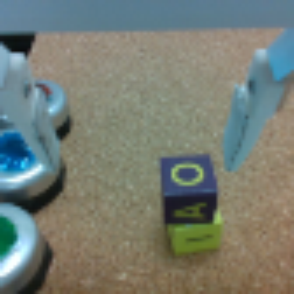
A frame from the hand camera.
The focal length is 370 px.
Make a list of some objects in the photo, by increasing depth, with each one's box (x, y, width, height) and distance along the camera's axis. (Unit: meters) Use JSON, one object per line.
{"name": "silver round push button", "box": [0, 203, 46, 91], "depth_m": 0.241}
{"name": "yellow-green letter block", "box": [168, 210, 56, 46], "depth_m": 0.260}
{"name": "silver round push button", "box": [0, 130, 60, 73], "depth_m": 0.281}
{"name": "silver round push button", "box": [35, 80, 35, 50], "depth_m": 0.351}

